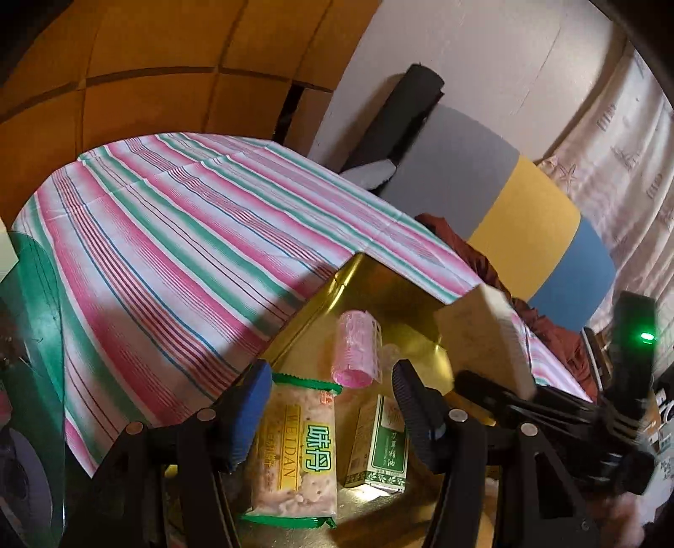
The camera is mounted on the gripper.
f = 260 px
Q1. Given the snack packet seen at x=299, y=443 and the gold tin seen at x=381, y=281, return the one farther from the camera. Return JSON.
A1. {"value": "gold tin"}

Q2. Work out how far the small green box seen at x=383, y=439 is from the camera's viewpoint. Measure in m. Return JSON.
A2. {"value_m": 0.149}

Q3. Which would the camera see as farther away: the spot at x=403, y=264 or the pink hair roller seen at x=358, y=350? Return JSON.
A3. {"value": "spot at x=403, y=264"}

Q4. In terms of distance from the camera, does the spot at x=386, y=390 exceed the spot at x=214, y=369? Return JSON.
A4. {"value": true}

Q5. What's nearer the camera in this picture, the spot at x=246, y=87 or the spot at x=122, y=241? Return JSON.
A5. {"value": "spot at x=122, y=241"}

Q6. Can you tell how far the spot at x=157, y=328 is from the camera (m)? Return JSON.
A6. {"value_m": 0.172}

